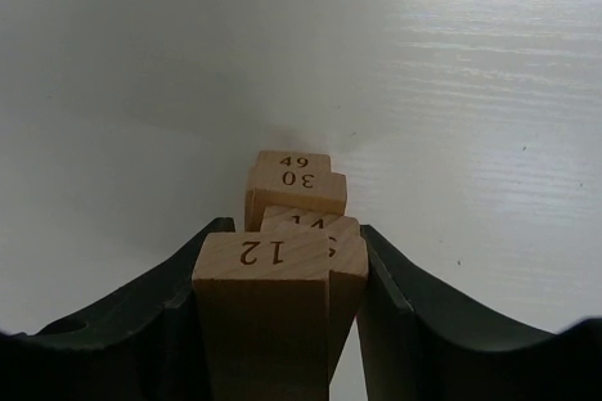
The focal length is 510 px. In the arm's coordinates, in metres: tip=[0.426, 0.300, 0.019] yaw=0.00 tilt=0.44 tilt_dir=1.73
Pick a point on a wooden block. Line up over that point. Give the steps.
Wooden block: pixel (320, 192)
Spot straight below the gripper: (287, 233)
Error right in the image ≈ 0.010 m
Error up in the image ≈ 0.018 m
Image right, in the arm's axes = (cos(yaw), sin(yaw)) = (cos(0.00), sin(0.00)) = (1.000, 0.000)
Image up, in the arm's axes = (-sin(yaw), cos(yaw)) = (0.000, 1.000)
Move = error right · image right + error up · image up = 0.010 · (1.000, 0.000) + 0.018 · (0.000, 1.000) = (0.010, 0.018) m
Goal = tip + move = (0.426, 0.300) + (0.010, 0.018) = (0.436, 0.318) m
Distance to move = √(0.010² + 0.018²) = 0.021 m
Lined up to begin with (within 0.02 m)? 0.021 ≥ 0.02, so no
